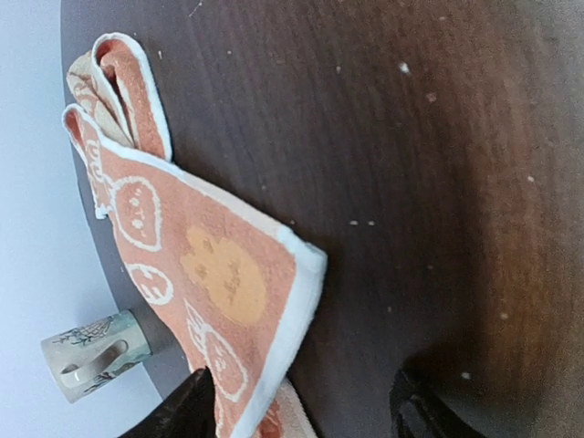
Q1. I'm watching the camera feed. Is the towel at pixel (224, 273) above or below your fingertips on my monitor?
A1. Above

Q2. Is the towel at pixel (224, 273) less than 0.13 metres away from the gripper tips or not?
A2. Yes

